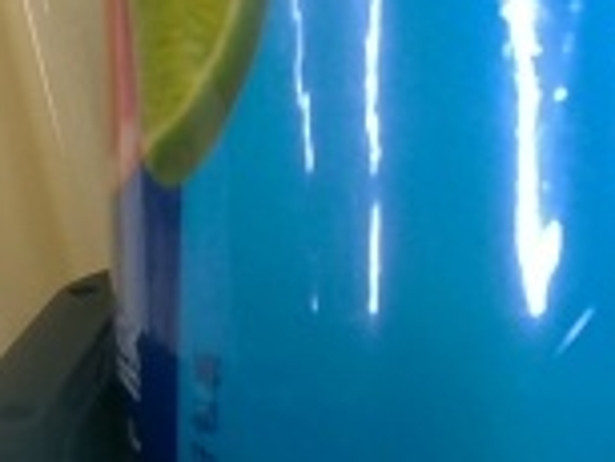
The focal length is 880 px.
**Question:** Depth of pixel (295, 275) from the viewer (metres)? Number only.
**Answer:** 0.061

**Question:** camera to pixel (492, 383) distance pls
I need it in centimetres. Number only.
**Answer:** 6.1

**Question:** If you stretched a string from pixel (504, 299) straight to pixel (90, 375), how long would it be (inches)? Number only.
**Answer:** 1.5

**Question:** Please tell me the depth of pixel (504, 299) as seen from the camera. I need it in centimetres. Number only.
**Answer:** 6.0

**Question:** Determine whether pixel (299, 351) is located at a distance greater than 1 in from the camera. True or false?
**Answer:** True.

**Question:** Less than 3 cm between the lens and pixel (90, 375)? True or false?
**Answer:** False.

